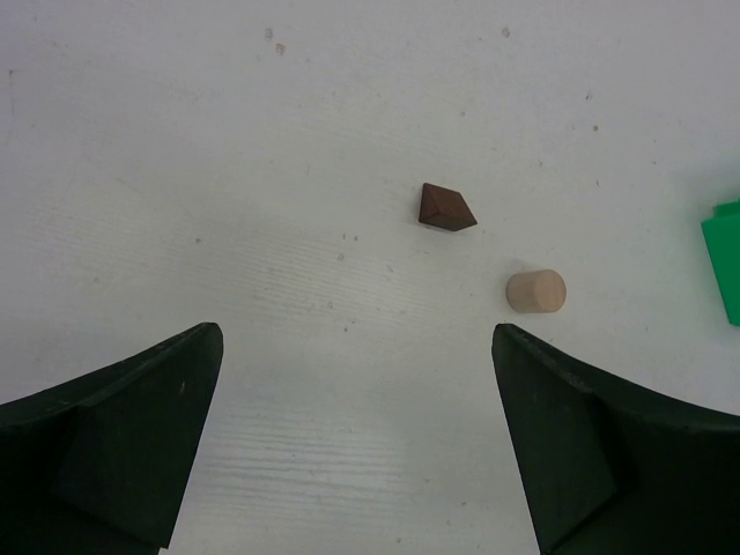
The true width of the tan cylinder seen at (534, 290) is 28 millimetres.
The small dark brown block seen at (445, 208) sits 295 millimetres from the camera.
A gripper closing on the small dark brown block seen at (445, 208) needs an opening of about 25 millimetres.
